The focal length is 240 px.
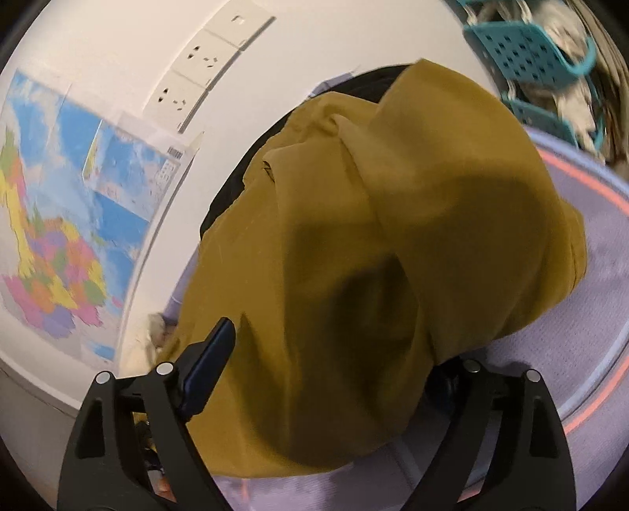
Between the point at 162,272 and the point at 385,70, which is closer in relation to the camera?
the point at 385,70

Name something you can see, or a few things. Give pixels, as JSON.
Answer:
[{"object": "white wall", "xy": [118, 47]}, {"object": "coloured map", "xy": [50, 244]}, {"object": "mustard garment", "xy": [373, 236]}]

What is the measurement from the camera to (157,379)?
0.06 m

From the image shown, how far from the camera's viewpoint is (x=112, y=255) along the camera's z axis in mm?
391

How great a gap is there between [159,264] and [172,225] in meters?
0.11

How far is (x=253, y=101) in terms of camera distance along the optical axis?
323 mm

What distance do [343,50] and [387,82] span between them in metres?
0.18

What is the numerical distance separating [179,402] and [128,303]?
0.60 meters

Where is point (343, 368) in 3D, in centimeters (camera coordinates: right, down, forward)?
(1.1, 4.3, 8.5)

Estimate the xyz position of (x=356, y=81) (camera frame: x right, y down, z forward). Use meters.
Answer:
(0.059, -0.243, 0.272)

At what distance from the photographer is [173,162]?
13.45 inches

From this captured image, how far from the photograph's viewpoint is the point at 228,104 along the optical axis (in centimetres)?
31.4

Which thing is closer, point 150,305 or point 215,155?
point 215,155

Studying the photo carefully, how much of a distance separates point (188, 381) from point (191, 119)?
1.280 ft

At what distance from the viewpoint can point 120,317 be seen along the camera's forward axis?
1.598ft

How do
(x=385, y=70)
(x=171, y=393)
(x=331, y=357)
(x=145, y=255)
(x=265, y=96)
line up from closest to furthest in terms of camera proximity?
(x=171, y=393), (x=331, y=357), (x=385, y=70), (x=265, y=96), (x=145, y=255)

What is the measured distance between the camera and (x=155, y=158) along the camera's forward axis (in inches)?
12.76

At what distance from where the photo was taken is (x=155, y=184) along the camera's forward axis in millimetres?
350
